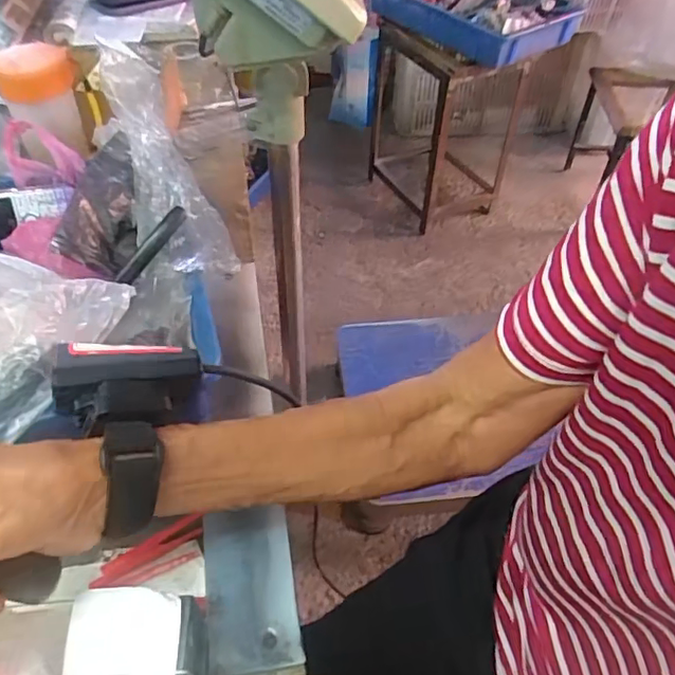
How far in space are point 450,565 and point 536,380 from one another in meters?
0.258

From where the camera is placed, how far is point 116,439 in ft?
0.872

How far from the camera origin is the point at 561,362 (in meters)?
0.295

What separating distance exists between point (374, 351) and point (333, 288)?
1.145 feet

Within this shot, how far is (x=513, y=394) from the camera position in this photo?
31.6 cm

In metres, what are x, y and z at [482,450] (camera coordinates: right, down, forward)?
(0.084, 0.065, 0.351)

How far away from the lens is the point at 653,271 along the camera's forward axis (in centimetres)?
24.7

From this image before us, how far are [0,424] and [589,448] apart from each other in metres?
0.293

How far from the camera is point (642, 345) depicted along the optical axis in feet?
0.862

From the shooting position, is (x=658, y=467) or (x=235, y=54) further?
(x=235, y=54)

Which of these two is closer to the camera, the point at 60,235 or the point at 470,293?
the point at 60,235

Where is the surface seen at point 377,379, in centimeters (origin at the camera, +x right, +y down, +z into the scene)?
(7.4, 7.8, 113.7)

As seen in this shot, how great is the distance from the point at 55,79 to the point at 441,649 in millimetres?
610

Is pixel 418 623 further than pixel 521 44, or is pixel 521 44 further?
pixel 521 44

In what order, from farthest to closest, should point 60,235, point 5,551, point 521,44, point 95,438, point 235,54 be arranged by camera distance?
point 521,44, point 235,54, point 60,235, point 95,438, point 5,551

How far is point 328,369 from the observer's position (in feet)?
4.230

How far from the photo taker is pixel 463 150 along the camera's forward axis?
196.3 cm

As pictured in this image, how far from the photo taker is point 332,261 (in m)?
1.533

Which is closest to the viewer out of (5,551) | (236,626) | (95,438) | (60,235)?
(5,551)

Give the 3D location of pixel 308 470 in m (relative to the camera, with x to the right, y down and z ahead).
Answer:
(-0.015, 0.069, 0.313)

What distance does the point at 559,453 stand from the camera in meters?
0.335

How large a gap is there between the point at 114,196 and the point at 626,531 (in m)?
0.443

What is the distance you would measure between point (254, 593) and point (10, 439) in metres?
0.160
